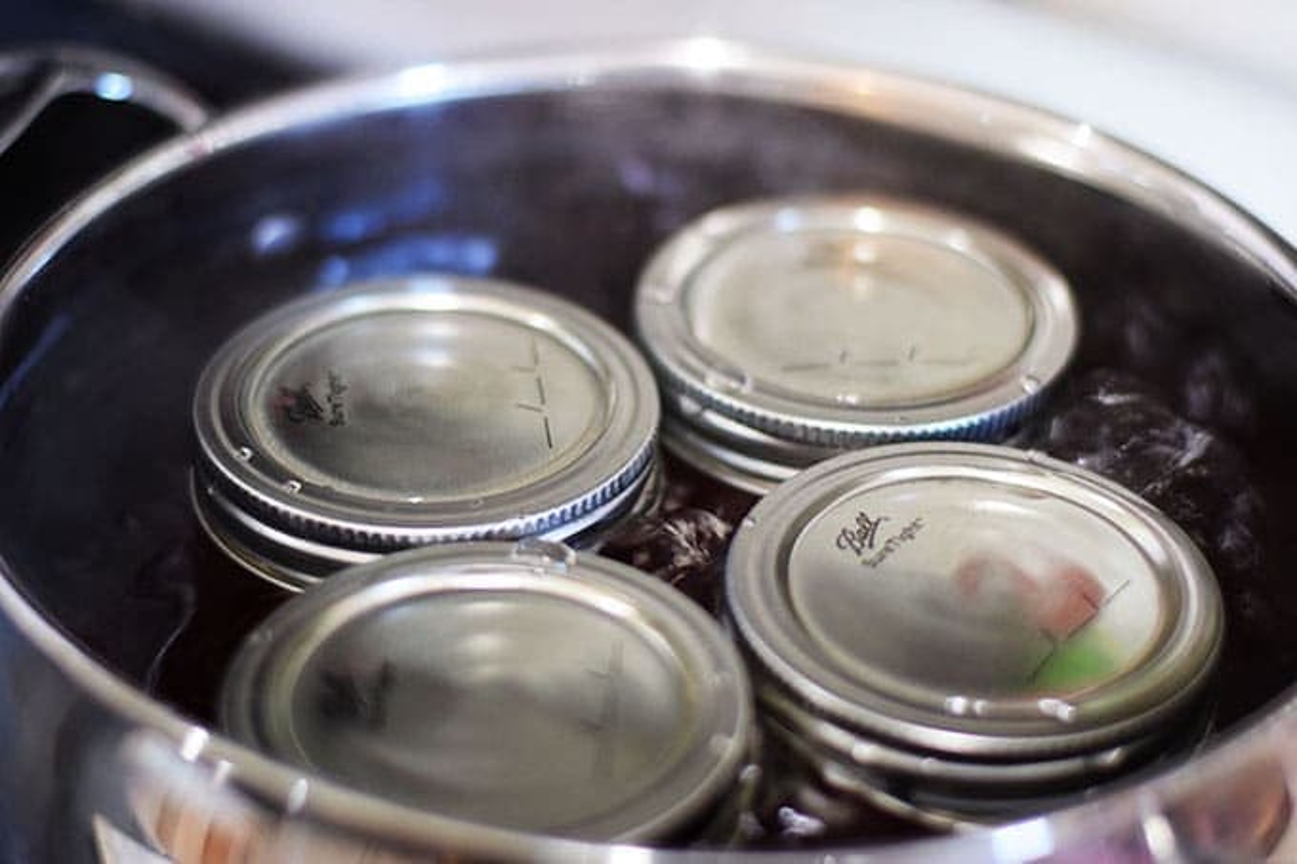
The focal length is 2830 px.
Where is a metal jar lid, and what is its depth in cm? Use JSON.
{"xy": [500, 691], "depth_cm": 39.3}
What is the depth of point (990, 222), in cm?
51.7
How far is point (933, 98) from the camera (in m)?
0.505
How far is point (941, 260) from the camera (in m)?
0.503
